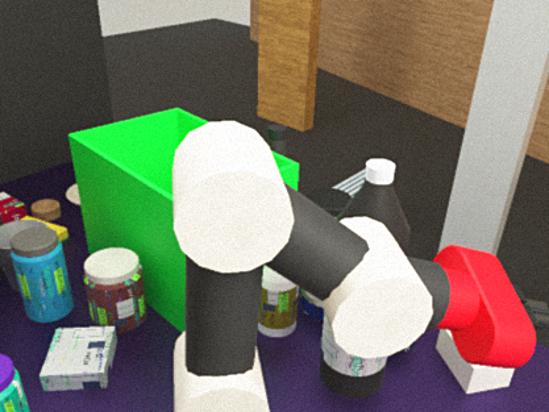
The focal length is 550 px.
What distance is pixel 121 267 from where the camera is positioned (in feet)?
2.491

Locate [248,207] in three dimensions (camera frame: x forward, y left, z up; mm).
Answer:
(399, 19, -1)

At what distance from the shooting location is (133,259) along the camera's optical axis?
77.6cm

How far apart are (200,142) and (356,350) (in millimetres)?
218

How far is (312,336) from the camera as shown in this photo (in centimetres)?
79.8

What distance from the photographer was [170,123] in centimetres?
97.8

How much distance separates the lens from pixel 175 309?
788mm

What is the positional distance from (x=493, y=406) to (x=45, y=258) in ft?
2.058

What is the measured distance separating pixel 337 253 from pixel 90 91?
39.23 inches

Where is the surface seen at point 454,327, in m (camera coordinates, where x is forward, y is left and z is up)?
(0.511, -0.172, -0.115)

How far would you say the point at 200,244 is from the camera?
0.408 m

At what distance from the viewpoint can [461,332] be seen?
0.524m

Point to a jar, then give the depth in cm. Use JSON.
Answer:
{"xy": [115, 290], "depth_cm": 75.0}

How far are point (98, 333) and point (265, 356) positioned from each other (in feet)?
0.754

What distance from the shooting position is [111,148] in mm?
915
